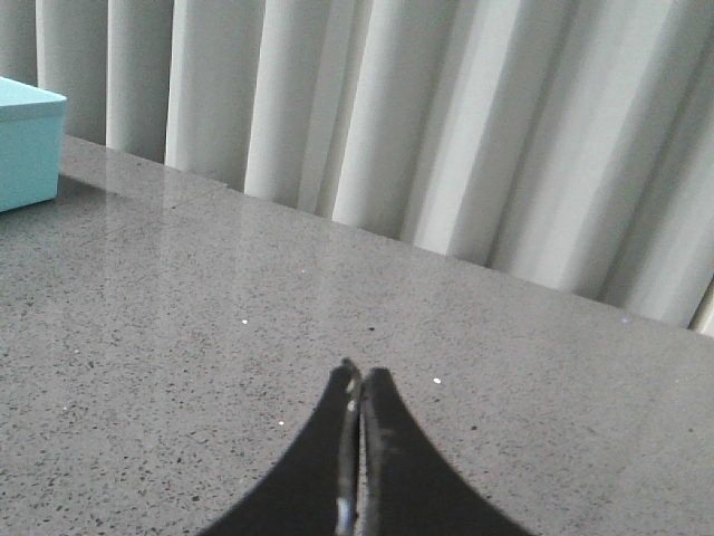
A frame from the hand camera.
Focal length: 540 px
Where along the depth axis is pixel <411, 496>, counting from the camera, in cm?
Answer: 7.0
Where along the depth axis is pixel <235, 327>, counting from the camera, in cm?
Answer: 41.7
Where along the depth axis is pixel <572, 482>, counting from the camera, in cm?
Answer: 33.9
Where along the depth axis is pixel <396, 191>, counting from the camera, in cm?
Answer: 67.2
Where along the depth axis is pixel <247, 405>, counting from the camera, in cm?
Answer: 34.3
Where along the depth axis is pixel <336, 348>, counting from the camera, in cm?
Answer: 41.9
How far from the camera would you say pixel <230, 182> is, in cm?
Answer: 74.4
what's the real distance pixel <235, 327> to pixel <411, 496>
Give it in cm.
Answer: 36.2
